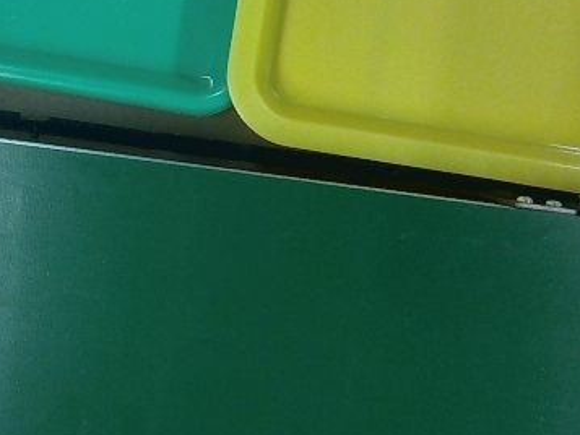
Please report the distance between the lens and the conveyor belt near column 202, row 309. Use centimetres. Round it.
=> 36 centimetres.
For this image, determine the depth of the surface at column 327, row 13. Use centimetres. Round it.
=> 41 centimetres.
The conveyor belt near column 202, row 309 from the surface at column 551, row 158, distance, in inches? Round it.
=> 8 inches.
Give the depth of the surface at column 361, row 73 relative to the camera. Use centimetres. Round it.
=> 42 centimetres.
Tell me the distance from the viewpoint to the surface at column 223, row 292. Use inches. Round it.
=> 14 inches.
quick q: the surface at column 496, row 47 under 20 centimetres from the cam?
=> No.
